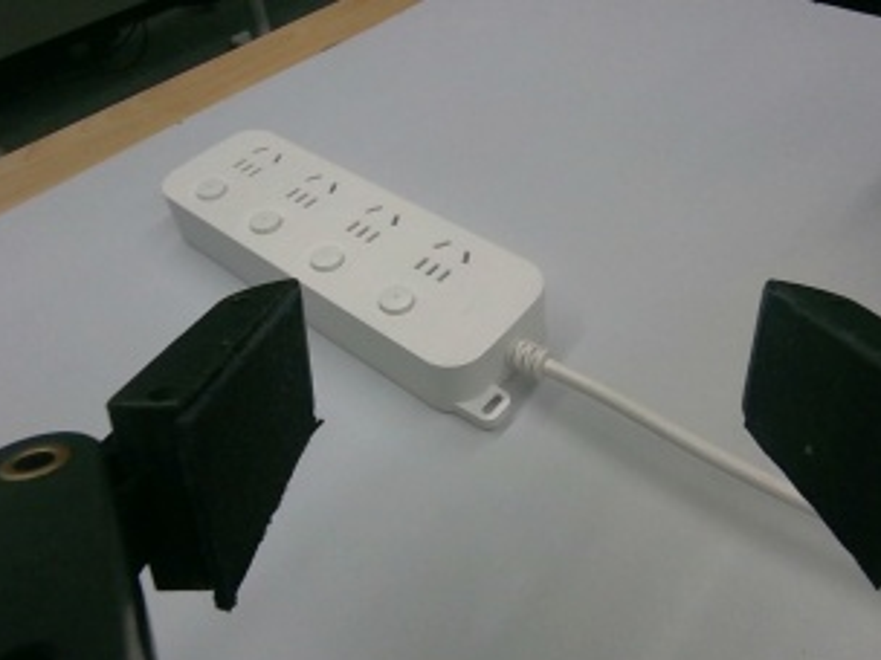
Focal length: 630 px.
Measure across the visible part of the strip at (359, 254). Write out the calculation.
Physical size ≈ 7.6 cm
Edge pixels: (321, 331), (391, 191)
Size in the image = sqrt((391 - 321)^2 + (331 - 191)^2) = 157 px
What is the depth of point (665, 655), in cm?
19.8
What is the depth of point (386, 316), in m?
0.254
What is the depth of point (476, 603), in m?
0.211
